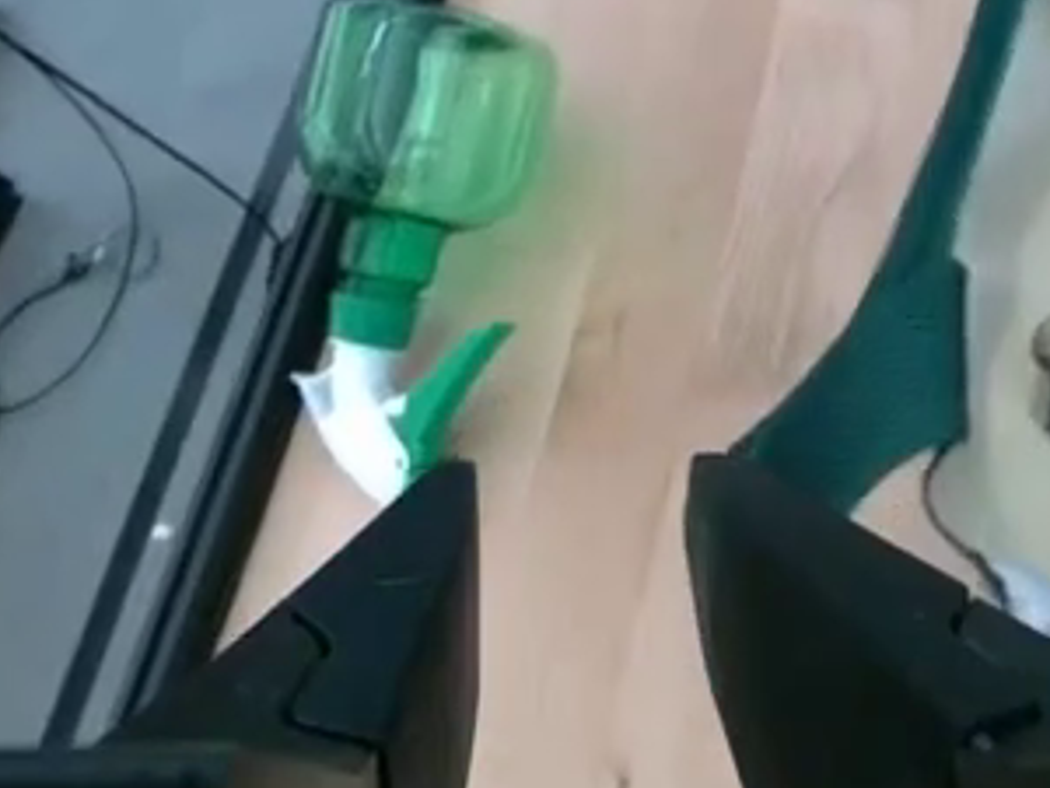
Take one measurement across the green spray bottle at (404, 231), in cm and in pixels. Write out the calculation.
Physical size ≈ 15.9 cm
Edges: (356, 480), (447, 9)
Size in the image = sqrt((447 - 356)^2 + (480 - 9)^2) = 480 px
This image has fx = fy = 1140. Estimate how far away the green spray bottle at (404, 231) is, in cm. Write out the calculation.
Depth = focal length * physical size / size in the image = 1140 * 15.9 / 480 = 37.8 cm
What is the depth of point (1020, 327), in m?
0.166
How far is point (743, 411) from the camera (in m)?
0.331
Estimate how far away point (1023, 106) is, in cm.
17.4
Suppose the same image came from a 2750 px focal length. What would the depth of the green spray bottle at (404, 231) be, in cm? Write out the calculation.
Depth = focal length * physical size / size in the image = 2750 * 15.9 / 480 = 91.1 cm
